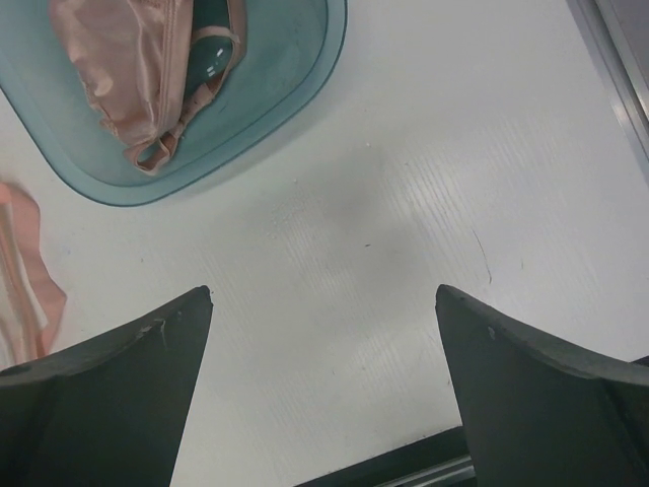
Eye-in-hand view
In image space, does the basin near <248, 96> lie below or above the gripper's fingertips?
above
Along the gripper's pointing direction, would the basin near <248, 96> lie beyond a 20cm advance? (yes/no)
yes
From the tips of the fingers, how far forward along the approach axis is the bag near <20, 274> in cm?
about 14.8cm
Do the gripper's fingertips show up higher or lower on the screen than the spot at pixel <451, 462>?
higher
